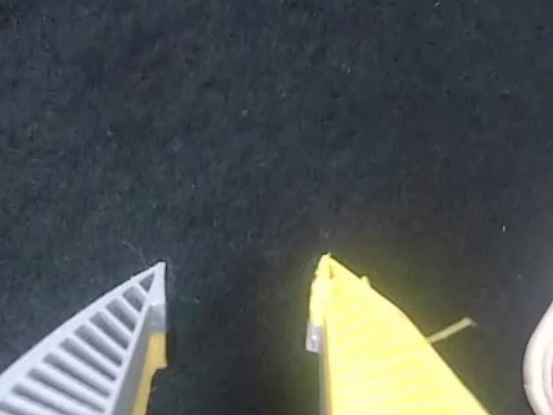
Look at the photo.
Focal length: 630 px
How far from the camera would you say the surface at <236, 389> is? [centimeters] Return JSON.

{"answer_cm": 16.5}

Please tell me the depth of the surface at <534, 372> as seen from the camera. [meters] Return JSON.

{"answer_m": 0.177}

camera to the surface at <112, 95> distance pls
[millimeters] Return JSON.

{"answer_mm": 174}

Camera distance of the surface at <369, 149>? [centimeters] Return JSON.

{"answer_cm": 18.6}

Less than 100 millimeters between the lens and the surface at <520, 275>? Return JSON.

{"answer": false}

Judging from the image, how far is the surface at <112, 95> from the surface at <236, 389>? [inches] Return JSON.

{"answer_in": 3.4}

